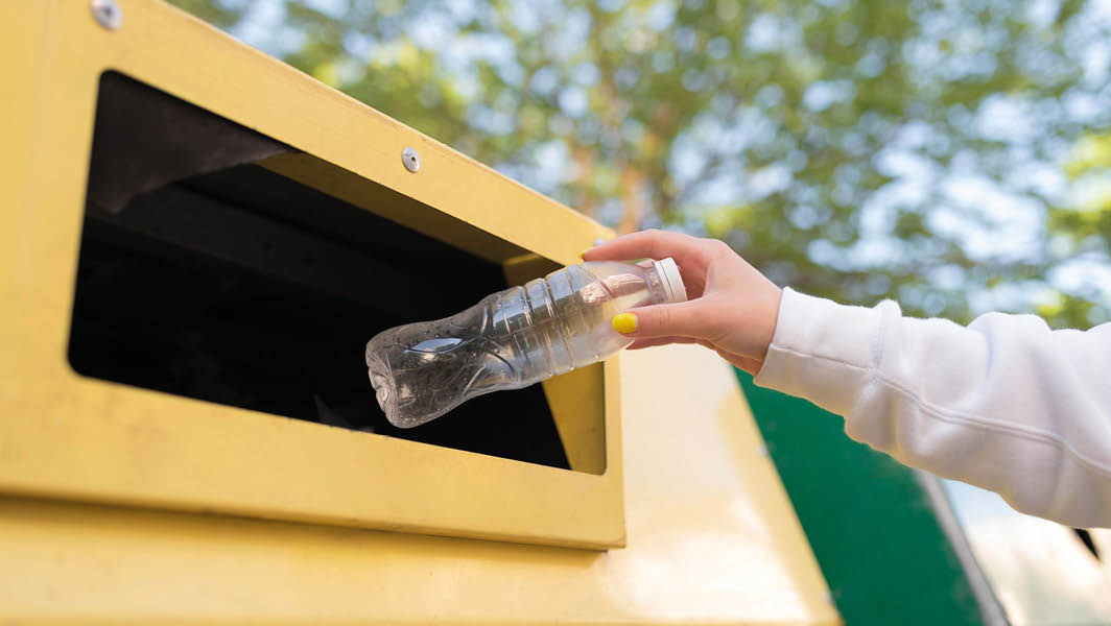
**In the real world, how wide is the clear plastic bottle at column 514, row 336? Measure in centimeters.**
5.8

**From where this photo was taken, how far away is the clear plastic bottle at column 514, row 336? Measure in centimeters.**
78.9

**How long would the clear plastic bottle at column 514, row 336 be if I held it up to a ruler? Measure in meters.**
0.195

